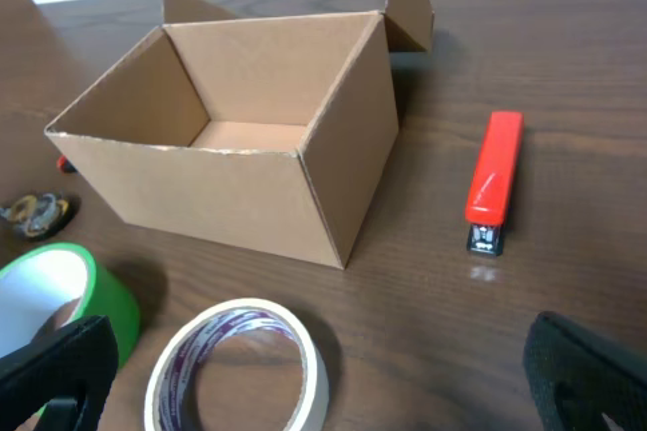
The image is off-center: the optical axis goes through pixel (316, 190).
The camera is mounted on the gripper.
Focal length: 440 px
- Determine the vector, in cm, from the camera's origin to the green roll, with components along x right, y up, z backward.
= (-17.9, -6.6, -29.5)
